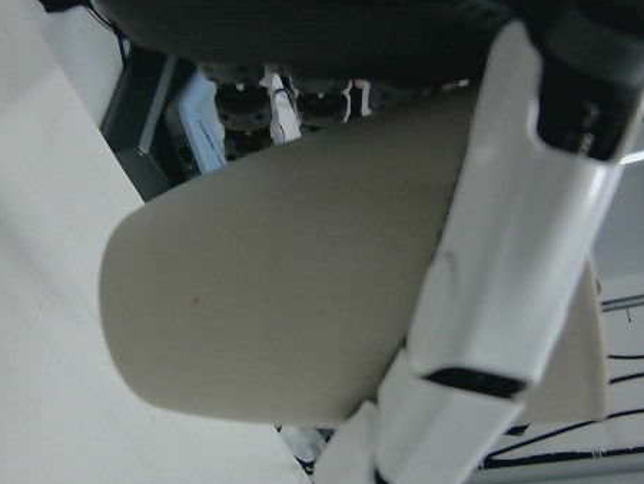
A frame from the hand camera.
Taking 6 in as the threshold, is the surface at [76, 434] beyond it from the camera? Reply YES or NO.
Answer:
YES
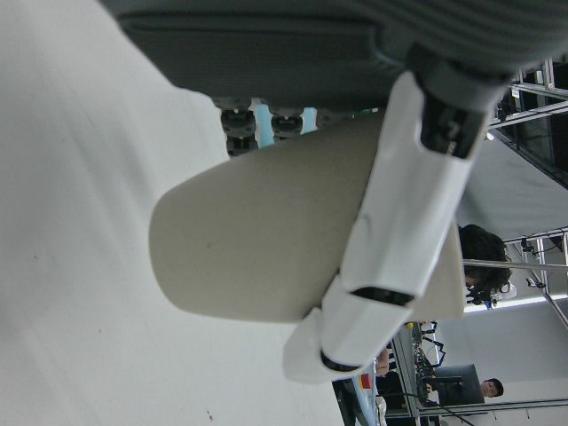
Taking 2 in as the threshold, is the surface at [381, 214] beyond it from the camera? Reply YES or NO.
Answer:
YES
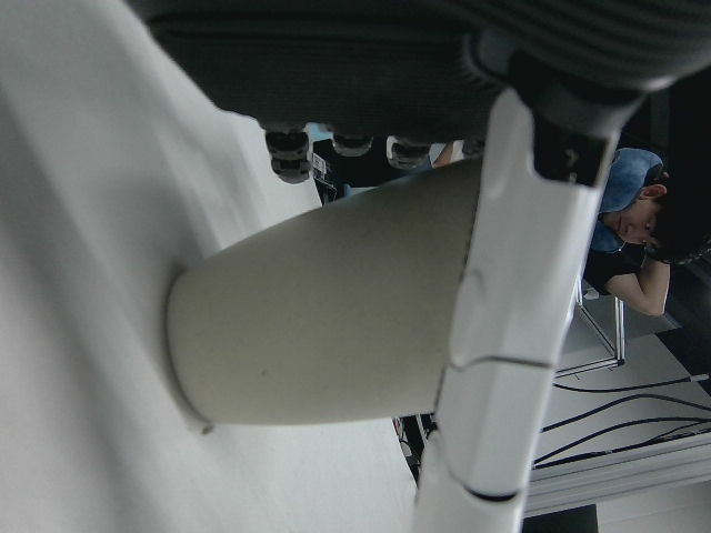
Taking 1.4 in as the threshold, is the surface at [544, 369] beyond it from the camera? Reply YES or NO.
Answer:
YES
